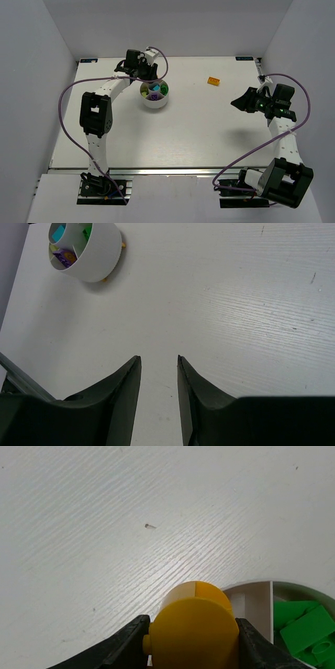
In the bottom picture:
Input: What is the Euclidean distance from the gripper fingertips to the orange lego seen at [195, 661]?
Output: 0.030 metres
